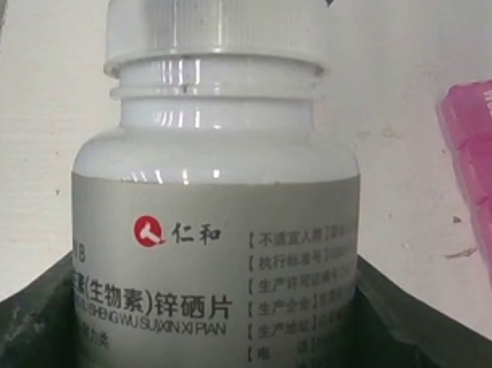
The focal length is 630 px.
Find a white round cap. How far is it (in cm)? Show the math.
Pixel: (171, 16)
Edge pixels: (107, 27), (328, 21)
Size in pixels = √((328 − 107)² + (27 − 21)²) = 221 px
Real size ≈ 3.6 cm
Distance from the camera = focal length × real size ÷ size in pixels = 630 × 3.6 ÷ 221 = 10.3 cm
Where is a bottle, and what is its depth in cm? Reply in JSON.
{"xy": [216, 209], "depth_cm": 8.9}
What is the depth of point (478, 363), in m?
0.078
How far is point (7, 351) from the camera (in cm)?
8.4
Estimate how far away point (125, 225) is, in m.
0.093
